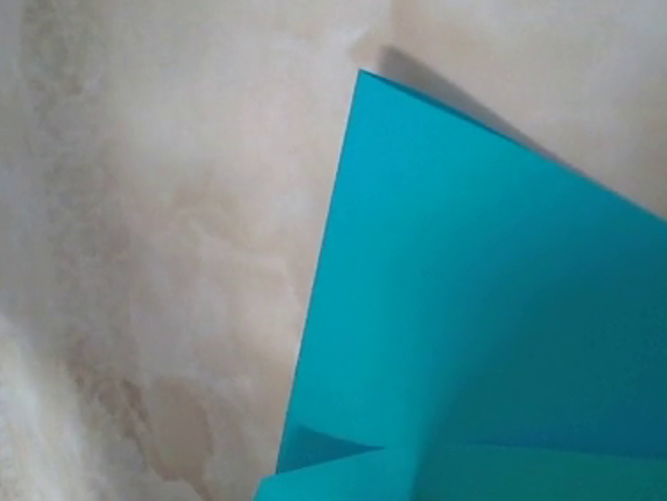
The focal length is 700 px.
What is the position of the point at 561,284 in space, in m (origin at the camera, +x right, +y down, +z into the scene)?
(0.023, 0.003, 0.068)

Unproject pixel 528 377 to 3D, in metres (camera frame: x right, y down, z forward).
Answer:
(0.021, 0.014, 0.073)

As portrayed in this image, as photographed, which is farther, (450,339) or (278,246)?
(278,246)

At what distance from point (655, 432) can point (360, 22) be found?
5.8 centimetres

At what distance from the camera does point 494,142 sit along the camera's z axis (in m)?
0.07

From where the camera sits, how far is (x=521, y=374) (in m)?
0.07

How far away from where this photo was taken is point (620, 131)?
2.45 inches

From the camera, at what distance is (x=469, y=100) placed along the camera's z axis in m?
0.07

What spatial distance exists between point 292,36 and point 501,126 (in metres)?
0.04

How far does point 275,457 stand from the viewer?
0.395 ft

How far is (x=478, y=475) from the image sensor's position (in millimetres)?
81

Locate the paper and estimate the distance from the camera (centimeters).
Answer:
(591, 330), 6.6 centimeters

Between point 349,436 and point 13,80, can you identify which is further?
point 13,80

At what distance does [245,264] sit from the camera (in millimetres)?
117

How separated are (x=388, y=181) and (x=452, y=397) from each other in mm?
27

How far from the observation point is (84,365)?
18.6 centimetres

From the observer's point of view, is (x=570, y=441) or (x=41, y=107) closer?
(x=570, y=441)

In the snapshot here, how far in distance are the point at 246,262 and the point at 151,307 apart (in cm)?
4.0
